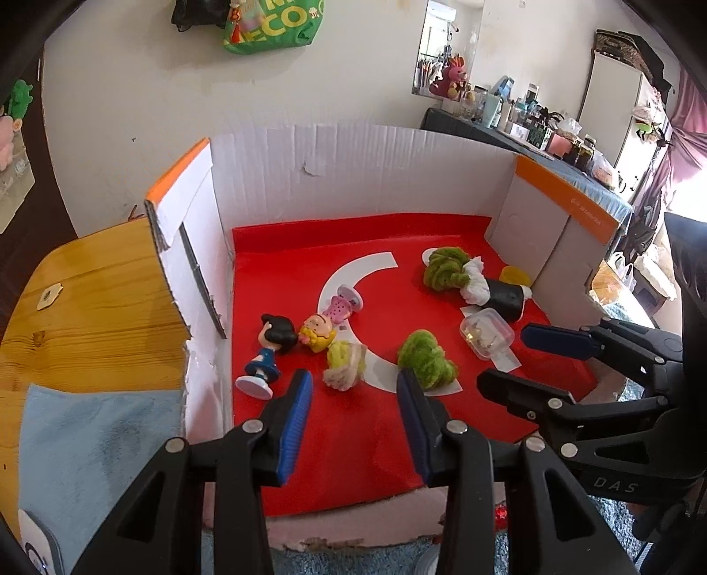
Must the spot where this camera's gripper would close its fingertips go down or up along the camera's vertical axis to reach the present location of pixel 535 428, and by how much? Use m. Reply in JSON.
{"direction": "down", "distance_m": 0.042}

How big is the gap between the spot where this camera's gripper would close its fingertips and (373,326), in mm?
59

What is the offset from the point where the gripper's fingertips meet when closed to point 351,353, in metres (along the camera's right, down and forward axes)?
(-0.002, -0.009, 0.017)

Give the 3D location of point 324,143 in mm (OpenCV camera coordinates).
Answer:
(-22, -122, 175)

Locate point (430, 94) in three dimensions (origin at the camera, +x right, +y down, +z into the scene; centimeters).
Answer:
(35.2, -99.1, 94.5)

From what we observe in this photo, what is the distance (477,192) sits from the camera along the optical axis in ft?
0.761

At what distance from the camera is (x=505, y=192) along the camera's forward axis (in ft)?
0.766

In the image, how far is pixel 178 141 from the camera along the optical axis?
792mm

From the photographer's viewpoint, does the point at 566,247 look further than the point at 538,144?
No

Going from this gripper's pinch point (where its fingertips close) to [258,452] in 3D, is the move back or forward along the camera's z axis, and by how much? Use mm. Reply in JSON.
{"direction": "back", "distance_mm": 61}

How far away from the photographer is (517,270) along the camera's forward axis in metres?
0.225

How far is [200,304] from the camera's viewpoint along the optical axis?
0.135 meters

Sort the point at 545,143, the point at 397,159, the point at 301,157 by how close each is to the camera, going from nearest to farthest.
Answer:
1. the point at 301,157
2. the point at 397,159
3. the point at 545,143

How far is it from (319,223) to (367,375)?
132 millimetres

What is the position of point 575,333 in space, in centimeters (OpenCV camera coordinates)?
(14.1, 1.7, 13.0)

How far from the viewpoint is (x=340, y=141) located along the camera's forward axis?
6.96 inches

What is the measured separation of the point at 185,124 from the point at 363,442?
1.231m

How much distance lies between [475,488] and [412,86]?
135.6 centimetres

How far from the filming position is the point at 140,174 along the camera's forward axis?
2.654 ft

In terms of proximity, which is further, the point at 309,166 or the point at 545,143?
the point at 545,143

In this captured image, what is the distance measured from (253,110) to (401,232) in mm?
1023

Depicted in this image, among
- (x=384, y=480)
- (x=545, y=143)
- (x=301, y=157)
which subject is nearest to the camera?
(x=384, y=480)

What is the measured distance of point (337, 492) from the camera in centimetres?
10.9

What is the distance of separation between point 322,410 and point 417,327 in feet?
0.289

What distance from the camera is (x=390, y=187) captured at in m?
0.215

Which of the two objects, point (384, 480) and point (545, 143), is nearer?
point (384, 480)
